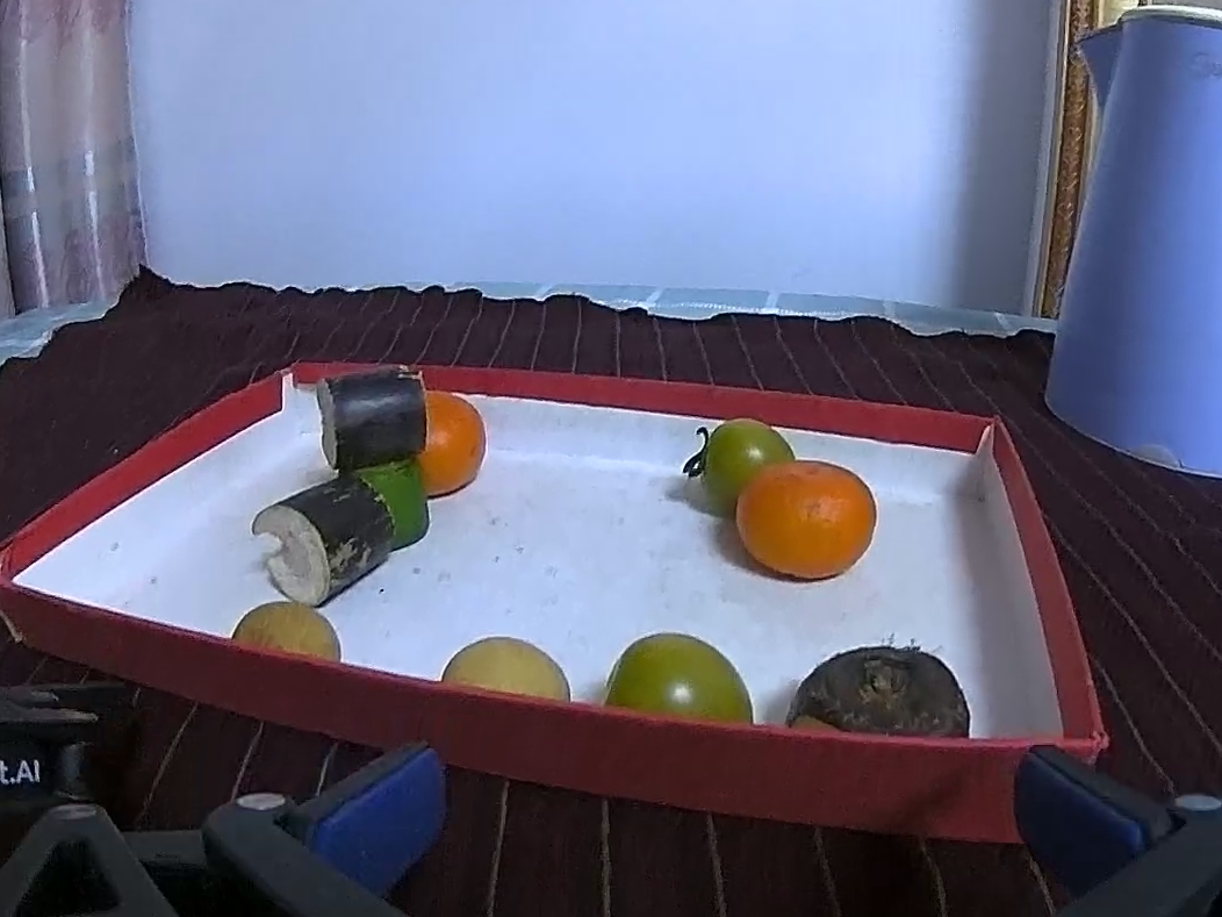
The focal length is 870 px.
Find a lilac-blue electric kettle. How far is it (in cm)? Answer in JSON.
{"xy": [1205, 256], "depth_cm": 35.7}
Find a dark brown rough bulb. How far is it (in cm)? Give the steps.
Location: (879, 692)
Edge pixels: (798, 687), (963, 693)
Apparent size = sqrt((963 - 798)**2 + (693 - 687)**2) = 165 px
Real size ~ 3.9 cm
Depth = focal length * real size / apparent size = 870 * 3.9 / 165 = 20.6 cm
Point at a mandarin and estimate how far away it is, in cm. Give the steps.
Location: (450, 442)
Edge pixels: (446, 495), (459, 394)
Apparent size = sqrt((459 - 446)**2 + (495 - 394)**2) = 102 px
Real size ~ 4.0 cm
Depth = focal length * real size / apparent size = 870 * 4.0 / 102 = 34.1 cm
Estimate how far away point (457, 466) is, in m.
0.317
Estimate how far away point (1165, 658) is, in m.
0.249
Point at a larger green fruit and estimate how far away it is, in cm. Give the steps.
Location: (678, 680)
Edge pixels: (612, 668), (744, 684)
Apparent size = sqrt((744 - 612)**2 + (684 - 668)**2) = 133 px
Real size ~ 3.0 cm
Depth = focal length * real size / apparent size = 870 * 3.0 / 133 = 19.6 cm
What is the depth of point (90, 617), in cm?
19.0
